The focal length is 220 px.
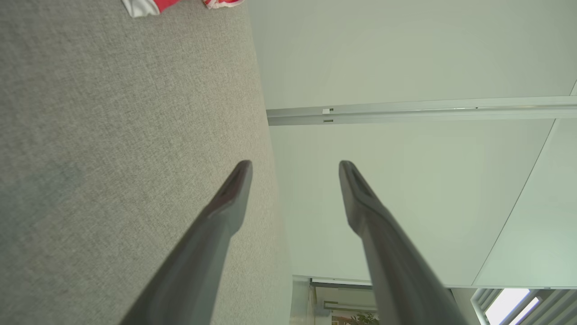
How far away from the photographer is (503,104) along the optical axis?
0.67 meters

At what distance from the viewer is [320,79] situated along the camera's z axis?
71.2 cm

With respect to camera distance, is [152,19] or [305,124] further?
[305,124]

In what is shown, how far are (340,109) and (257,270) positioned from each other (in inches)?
22.65

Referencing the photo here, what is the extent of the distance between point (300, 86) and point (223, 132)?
533mm

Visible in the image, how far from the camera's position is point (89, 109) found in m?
0.12

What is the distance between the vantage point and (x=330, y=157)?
85.5cm

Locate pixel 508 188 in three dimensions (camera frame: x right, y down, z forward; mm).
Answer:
(843, 126, 806)

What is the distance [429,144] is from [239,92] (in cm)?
74.0

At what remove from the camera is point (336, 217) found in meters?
1.01

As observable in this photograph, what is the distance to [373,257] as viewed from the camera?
0.230 ft

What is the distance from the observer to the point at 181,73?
0.18 metres

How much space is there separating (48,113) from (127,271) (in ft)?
0.34

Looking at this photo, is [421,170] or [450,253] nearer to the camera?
[421,170]

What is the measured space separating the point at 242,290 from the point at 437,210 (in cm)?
91.2

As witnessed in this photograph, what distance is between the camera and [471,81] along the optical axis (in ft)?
2.13

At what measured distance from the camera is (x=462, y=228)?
0.93m

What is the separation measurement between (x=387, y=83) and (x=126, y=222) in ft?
2.43

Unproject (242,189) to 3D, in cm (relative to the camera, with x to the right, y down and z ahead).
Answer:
(-1.8, 1.4, 8.8)

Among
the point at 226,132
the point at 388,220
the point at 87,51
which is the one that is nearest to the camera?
the point at 388,220

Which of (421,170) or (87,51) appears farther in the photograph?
(421,170)

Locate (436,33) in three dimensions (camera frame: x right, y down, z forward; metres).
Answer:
(0.417, -0.344, 0.603)

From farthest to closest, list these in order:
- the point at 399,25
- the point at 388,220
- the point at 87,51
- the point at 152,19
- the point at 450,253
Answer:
the point at 450,253
the point at 399,25
the point at 152,19
the point at 87,51
the point at 388,220
